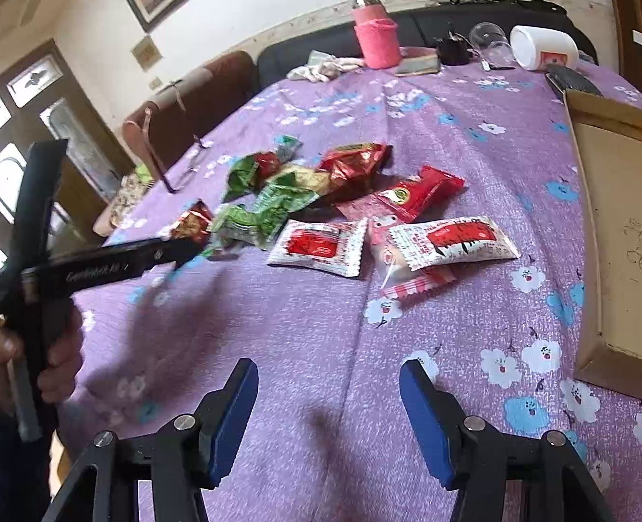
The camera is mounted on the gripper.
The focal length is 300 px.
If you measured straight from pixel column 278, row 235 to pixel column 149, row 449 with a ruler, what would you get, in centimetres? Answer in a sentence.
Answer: The real-world distance between pixel column 278, row 235 and pixel column 149, row 449 is approximately 18.9 centimetres.
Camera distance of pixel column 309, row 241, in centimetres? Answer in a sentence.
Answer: From the lens, pixel column 309, row 241 is about 19.4 centimetres away.
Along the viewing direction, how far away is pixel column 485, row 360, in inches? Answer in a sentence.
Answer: Pixel column 485, row 360 has a depth from the camera of 4.6 inches.
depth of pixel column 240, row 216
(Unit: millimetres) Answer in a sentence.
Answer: The camera is separated from pixel column 240, row 216 by 232 millimetres.
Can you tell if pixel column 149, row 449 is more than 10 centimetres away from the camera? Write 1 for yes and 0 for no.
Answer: 0
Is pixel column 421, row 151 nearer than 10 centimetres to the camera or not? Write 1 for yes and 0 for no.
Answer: 0
